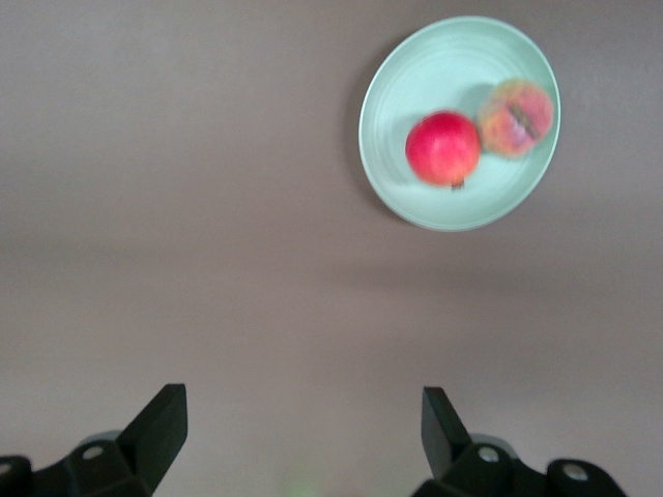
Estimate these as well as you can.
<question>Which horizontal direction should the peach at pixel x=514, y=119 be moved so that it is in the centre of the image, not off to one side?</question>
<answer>Left.</answer>
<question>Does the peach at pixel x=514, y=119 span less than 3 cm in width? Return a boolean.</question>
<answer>False</answer>
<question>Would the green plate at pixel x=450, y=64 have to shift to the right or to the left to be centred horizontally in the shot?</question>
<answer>Left.</answer>
